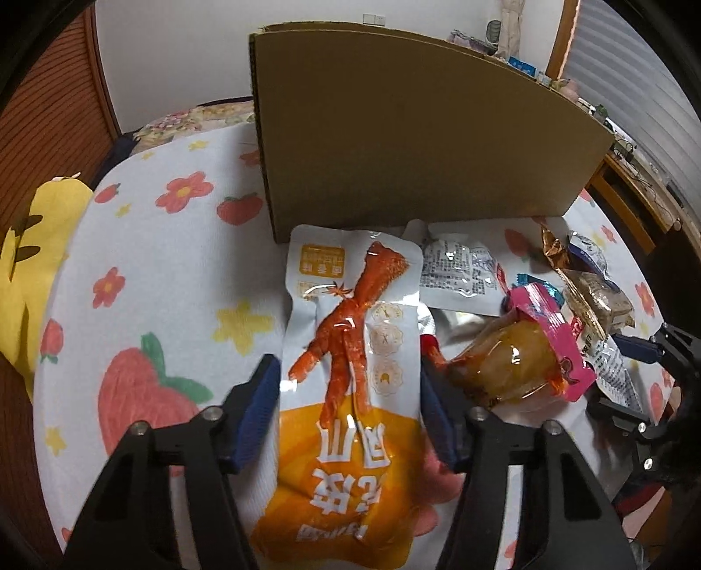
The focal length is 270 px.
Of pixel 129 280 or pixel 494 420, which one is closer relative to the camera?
pixel 494 420

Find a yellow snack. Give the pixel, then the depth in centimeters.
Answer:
(522, 364), 9.8 centimeters

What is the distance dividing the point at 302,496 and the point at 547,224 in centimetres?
29.4

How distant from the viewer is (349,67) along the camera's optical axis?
7.7 cm

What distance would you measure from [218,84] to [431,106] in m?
1.98

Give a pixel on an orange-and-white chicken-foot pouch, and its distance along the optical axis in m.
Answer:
(351, 386), 0.104 m

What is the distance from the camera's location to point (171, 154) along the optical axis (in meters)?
0.22

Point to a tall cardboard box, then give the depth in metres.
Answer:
[416, 145], 0.119 metres

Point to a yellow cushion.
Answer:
(26, 263)

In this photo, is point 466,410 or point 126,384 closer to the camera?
point 466,410

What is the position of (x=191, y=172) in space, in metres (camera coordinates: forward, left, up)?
(0.203, 0.146, 0.110)

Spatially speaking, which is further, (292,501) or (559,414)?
(559,414)

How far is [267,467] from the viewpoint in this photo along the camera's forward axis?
0.295ft

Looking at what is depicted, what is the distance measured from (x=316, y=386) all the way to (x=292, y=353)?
0.74 inches

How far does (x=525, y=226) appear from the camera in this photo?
0.20 metres

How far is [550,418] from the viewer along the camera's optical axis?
4.50 inches

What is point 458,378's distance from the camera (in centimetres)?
11.1

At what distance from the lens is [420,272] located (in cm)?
13.8

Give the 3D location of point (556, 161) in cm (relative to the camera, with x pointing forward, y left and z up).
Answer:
(14.4, -16.3, 10.1)

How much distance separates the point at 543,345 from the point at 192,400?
0.17m

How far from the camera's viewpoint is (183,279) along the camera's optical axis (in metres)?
0.14
